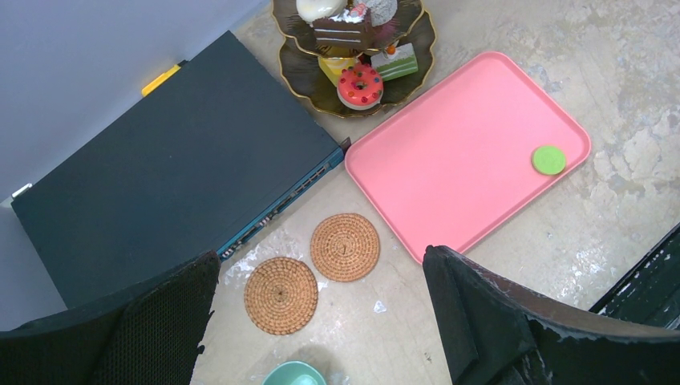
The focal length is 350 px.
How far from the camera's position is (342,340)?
468 mm

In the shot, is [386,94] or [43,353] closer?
[43,353]

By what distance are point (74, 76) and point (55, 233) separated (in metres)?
0.241

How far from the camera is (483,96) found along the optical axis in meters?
0.525

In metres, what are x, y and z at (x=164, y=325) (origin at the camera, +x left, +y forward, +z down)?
(0.053, 0.100, 0.038)

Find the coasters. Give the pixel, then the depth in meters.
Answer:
[345,246], 0.494 meters

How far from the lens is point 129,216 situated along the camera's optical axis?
1.653 ft

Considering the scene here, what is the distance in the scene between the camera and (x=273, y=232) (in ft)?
1.691

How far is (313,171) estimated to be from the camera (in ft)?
1.604

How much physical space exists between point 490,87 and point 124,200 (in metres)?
0.580

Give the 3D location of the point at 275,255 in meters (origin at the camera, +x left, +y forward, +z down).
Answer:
(0.102, 0.507, 0.087)

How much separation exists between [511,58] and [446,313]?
52.8cm

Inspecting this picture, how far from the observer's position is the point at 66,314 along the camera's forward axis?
3.10 inches

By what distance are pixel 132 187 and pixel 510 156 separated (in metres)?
0.562

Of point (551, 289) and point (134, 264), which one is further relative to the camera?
point (134, 264)

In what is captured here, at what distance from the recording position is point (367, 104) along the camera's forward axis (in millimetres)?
496

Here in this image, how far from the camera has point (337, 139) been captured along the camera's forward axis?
0.537 metres
